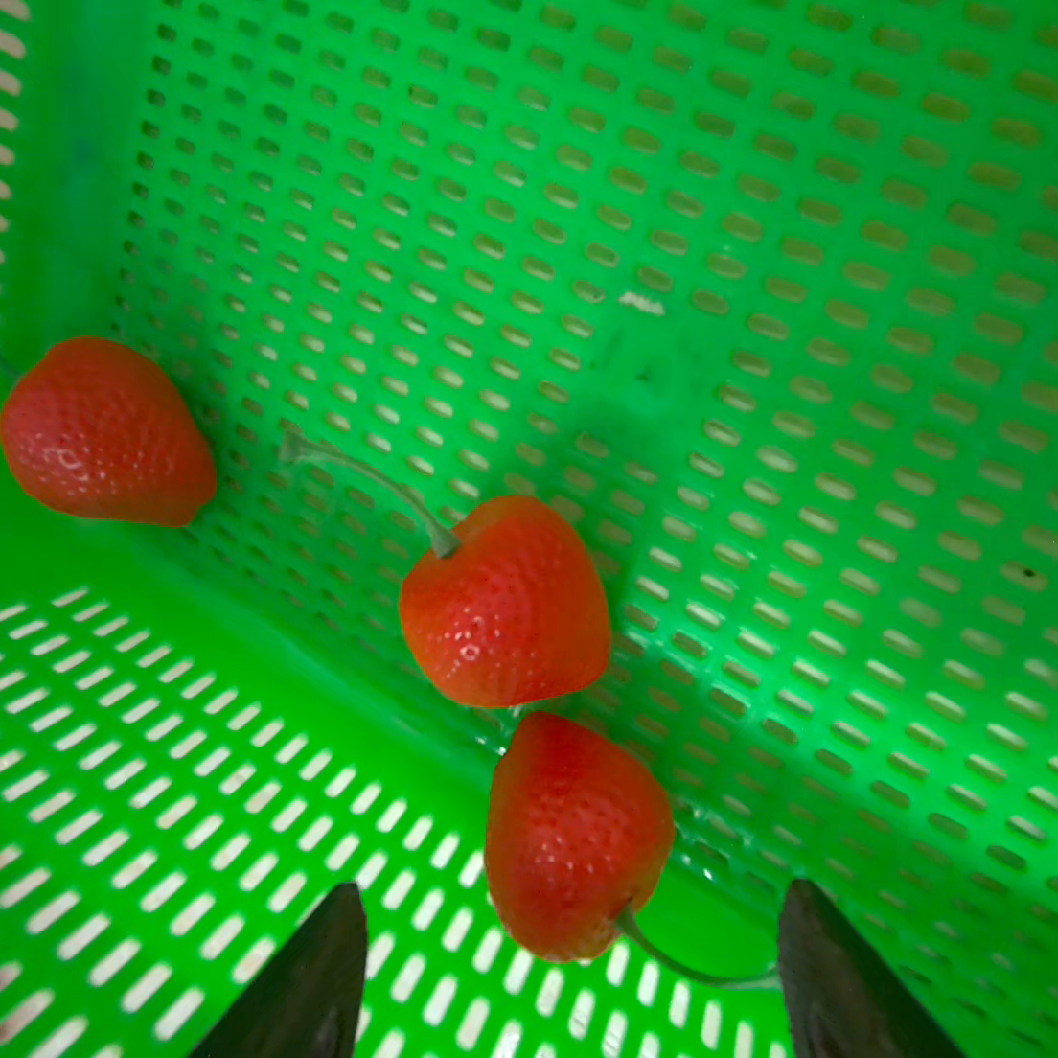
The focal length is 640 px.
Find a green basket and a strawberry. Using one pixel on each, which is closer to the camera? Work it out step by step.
Green basket: pixel (960, 325), depth ≈ 12.3 cm
Strawberry: pixel (577, 824), depth ≈ 14.7 cm
Compare the depths: 12.3 < 14.7
Closer to the camera: green basket
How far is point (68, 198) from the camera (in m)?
0.179
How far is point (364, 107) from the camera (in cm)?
15.1
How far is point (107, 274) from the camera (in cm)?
18.4
